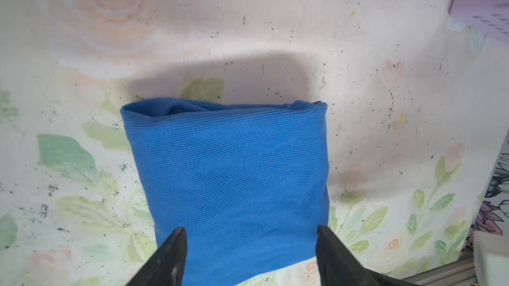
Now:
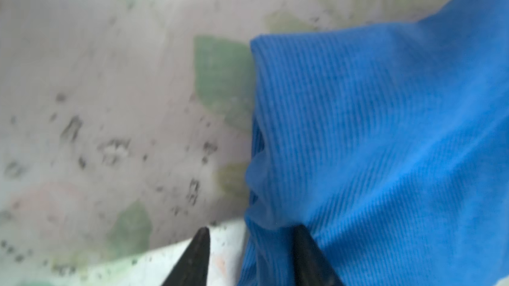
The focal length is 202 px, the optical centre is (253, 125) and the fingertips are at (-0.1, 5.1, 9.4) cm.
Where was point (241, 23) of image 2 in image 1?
[67, 128]
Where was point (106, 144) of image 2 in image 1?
out of view
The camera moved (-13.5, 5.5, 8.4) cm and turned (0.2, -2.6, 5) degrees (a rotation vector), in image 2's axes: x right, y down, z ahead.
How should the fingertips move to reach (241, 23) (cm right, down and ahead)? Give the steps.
In image 1: (67, 128)
Lens distortion: small
With the camera's turn undone = (67, 128) rotated by (-0.2, 2.6, -5) degrees = (84, 144)
Disparity in x = 84 − 241 = -157 px
Pixels from centre = 84 − 253 = -169 px
Depth = (focal length × move right − pixels from centre × move ahead) / disparity = (202 × (-13.5) − (-169) × 8.4) / (-157) = (-2727 − (-1419.6)) / (-157) = -1307.4 / (-157) = 8.3 cm
Right of the camera ≈ -0.5 cm
Down from the camera ≈ -3.9 cm
Offset = (right, down, depth) − fingertips = (-0.5, -3.9, 8.3) − (-0.1, 5.1, 9.4) = (-0.4, -9.0, -1.1) cm
Between the fingers? no
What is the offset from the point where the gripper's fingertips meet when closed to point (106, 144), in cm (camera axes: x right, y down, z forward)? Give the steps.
In image 1: out of view, so can't triangulate
Depth ≈ 8.1 cm
Right of the camera = (x − centre x) × depth / focal length = (106 − 253) × 8.1 / 202 = -5.9 cm
Down from the camera = (y − centre y) × depth / focal length = (144 − 125) × 8.1 / 202 = 0.8 cm
Offset = (right, down, depth) − fingertips = (-5.9, 0.8, 8.1) − (-0.1, 5.1, 9.4) = (-5.8, -4.3, -1.3) cm
Between the fingers? no
